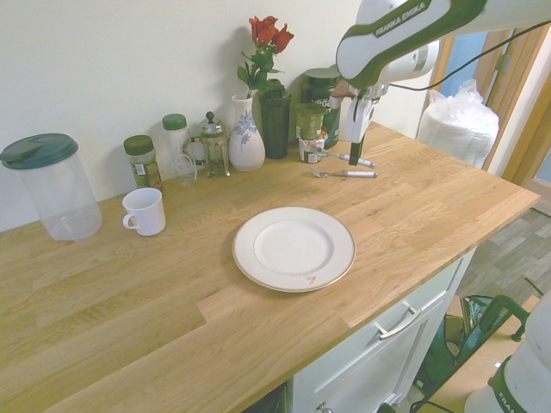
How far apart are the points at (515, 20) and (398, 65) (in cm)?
17.0
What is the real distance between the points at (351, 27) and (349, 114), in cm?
16.3
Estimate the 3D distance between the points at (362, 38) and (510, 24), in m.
0.185
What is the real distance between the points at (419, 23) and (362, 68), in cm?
10.6
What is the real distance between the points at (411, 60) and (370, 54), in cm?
8.2
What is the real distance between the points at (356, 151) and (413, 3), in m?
0.370
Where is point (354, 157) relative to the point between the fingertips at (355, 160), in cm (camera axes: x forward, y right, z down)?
-1.5, -0.6, -0.4
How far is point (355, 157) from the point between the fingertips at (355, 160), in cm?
1.8
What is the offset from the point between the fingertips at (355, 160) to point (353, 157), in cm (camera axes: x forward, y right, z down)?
-1.6, -0.8, -0.6
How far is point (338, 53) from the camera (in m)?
0.552
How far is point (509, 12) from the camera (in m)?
0.372
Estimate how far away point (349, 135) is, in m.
0.667
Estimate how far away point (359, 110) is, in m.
0.639
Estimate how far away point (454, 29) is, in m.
0.407
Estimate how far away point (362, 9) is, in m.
0.595
